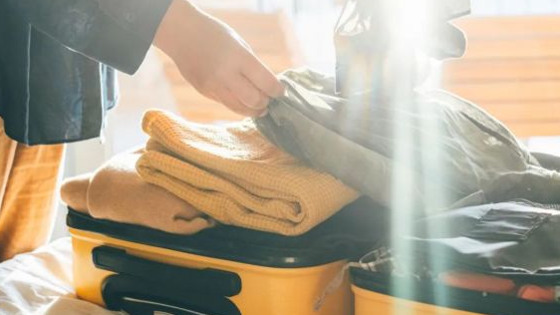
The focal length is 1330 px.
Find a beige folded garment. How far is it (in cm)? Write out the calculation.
Pixel: (237, 175)
Edges: (147, 144), (339, 209)
Size in the image = sqrt((339 - 147)**2 + (209 - 144)**2) = 203 px
Actual size ~ 27.8 cm
Depth = focal length * actual size / size in the image = 1330 * 27.8 / 203 = 182.1 cm
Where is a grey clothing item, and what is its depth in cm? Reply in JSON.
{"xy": [411, 147], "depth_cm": 190.8}
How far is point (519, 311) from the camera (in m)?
1.584
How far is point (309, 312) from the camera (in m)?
1.773
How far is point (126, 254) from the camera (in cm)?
189.9
